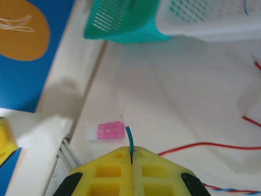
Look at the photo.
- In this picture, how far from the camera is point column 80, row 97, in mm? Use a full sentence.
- Point column 80, row 97 has a depth from the camera of 609 millimeters.
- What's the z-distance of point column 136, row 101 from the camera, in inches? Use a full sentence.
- Relative to the camera, point column 136, row 101 sits at a depth of 15.3 inches.
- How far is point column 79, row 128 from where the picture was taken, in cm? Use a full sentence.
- Relative to the camera, point column 79, row 128 sits at a depth of 54.9 centimeters.
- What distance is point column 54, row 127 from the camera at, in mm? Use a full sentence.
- Along the camera's viewing axis, point column 54, row 127 is 577 millimeters out.
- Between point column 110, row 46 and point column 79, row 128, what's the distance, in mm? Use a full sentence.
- The direct distance between point column 110, row 46 and point column 79, row 128 works out to 298 millimeters.
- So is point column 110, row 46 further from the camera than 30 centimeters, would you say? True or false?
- true
